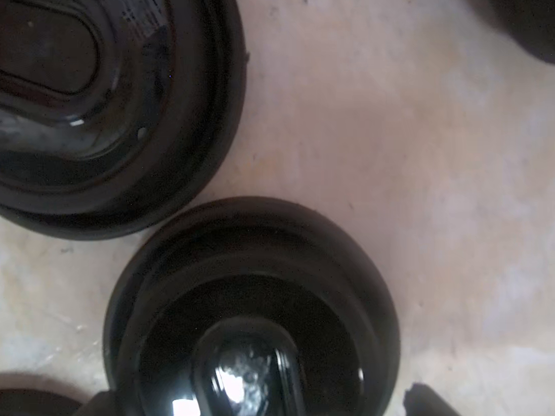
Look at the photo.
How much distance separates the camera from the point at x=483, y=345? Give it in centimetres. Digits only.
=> 11.4
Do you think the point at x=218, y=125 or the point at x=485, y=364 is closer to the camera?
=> point at x=218, y=125
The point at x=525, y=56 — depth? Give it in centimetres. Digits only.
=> 10.1
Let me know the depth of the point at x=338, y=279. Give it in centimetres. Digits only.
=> 9.3
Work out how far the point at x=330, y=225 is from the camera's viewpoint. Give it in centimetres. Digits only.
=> 10.3
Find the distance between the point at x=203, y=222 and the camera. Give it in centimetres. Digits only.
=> 9.7
